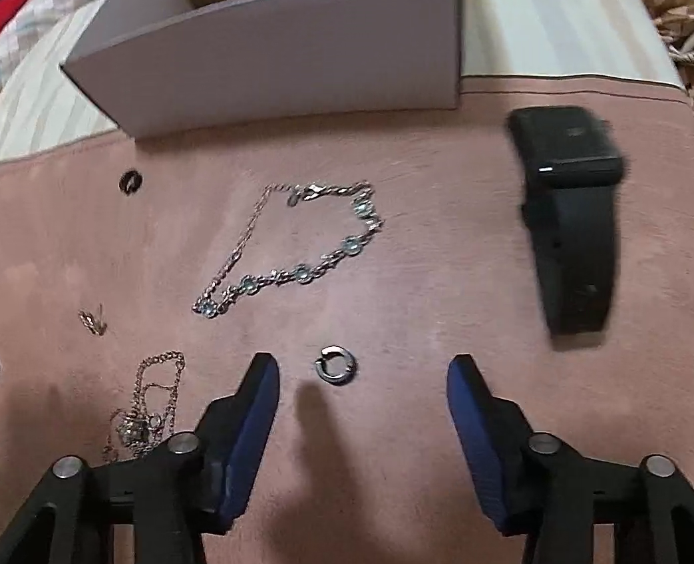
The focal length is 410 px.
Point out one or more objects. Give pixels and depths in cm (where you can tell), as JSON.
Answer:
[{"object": "black smartwatch", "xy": [569, 206], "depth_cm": 9.8}, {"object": "small gold charm", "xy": [94, 321], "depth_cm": 17.0}, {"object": "pink mat", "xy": [432, 273], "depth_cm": 14.5}, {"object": "dark ring", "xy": [131, 183]}, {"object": "gem bracelet", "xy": [299, 240]}, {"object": "silver ring", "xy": [337, 364]}]

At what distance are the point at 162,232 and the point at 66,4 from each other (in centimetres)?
47.3

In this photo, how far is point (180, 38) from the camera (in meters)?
0.131

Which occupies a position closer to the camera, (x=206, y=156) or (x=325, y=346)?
(x=325, y=346)

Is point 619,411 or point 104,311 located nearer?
point 619,411

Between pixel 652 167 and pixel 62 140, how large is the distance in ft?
1.137

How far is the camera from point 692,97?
15.46 inches

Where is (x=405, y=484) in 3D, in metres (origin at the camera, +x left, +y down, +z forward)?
(-0.019, 0.068, 0.125)

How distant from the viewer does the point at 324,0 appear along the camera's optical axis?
0.116m

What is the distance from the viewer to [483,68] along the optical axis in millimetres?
169

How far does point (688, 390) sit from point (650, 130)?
117 millimetres

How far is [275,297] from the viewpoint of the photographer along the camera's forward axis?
6.10 inches

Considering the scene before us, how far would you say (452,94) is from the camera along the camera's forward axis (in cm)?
15.7

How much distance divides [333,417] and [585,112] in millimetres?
132

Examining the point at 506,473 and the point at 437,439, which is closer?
the point at 506,473

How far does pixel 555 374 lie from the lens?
125 millimetres

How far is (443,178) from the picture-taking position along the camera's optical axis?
0.511 ft

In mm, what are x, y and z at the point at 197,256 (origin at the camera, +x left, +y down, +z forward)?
(64, -10, 168)
